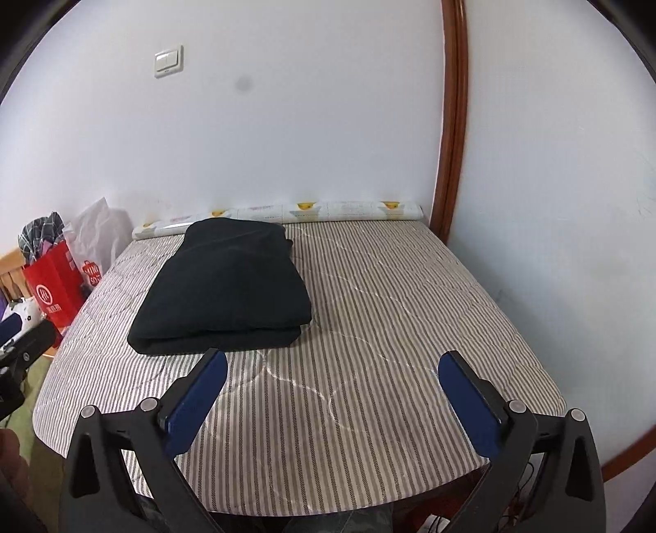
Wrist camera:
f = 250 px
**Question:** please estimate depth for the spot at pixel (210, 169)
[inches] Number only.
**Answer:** 23.1

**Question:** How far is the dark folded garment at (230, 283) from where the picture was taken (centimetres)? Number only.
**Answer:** 33.6

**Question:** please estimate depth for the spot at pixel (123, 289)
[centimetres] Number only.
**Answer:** 42.5

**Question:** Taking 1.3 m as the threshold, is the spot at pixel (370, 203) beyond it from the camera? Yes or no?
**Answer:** No

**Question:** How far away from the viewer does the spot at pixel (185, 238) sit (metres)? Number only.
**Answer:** 0.523

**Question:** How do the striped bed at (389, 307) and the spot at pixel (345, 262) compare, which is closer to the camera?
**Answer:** striped bed at (389, 307)

